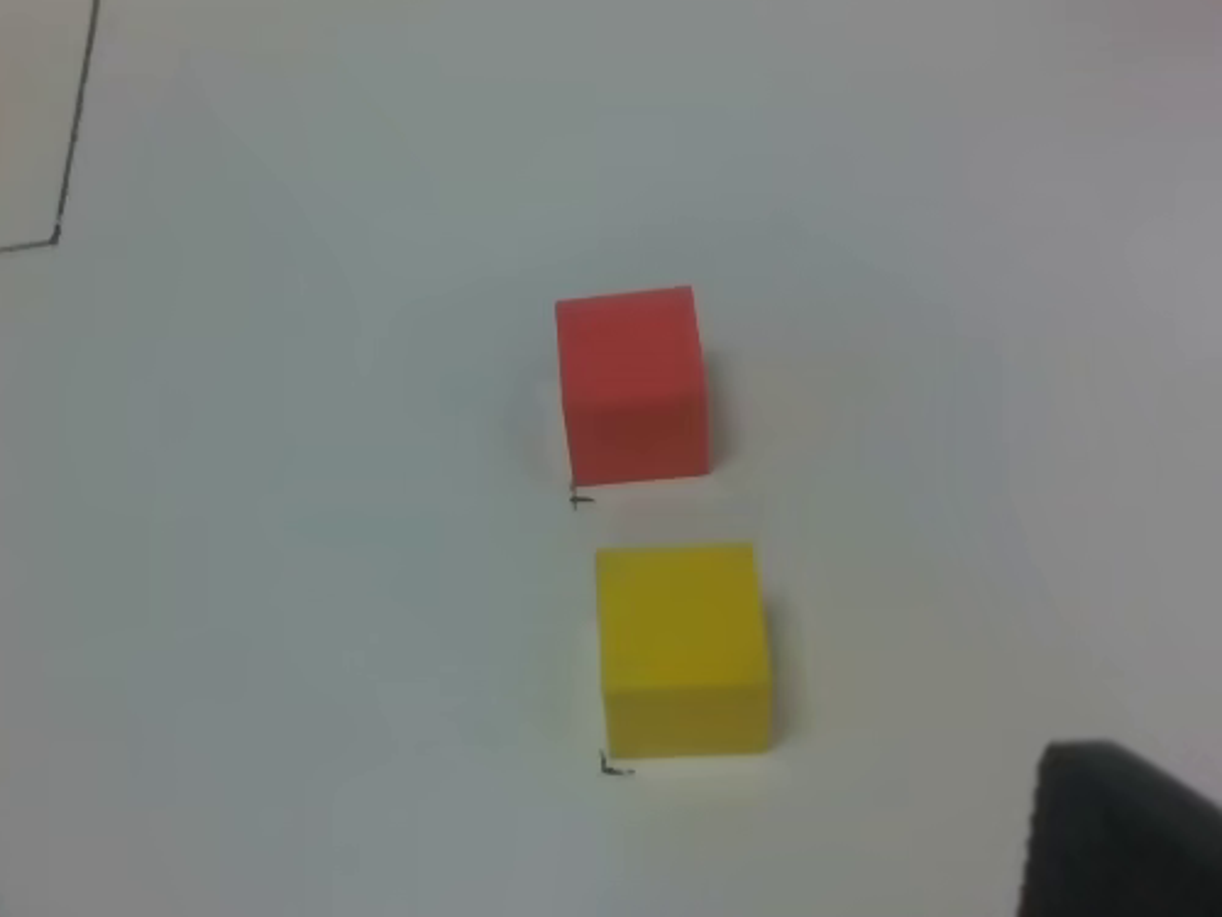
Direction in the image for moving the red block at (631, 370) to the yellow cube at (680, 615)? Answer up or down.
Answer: Down.
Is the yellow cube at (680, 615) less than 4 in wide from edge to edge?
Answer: Yes.
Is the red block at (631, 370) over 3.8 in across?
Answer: No.
